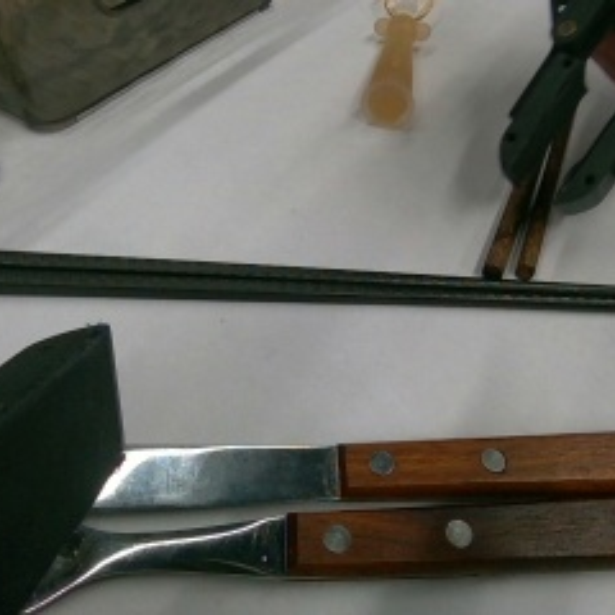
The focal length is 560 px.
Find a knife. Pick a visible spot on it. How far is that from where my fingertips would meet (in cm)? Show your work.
Where the fingertips would meet: pixel (388, 344), depth ≈ 11.4 cm
Knife: pixel (611, 462), depth ≈ 13.4 cm
Forward = object depth - fingertip depth = 13.4 - 11.4 = 2.0 cm
Right of the fingertips ≈ 5.6 cm
Down from the fingertips ≈ 3.0 cm
Straight-line distance = √(forward² + right² + down²) = √(2.0² + 5.6² + 3.0²) = 6.7 cm
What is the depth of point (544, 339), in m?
0.170
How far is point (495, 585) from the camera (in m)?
0.123
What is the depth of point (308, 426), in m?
0.143
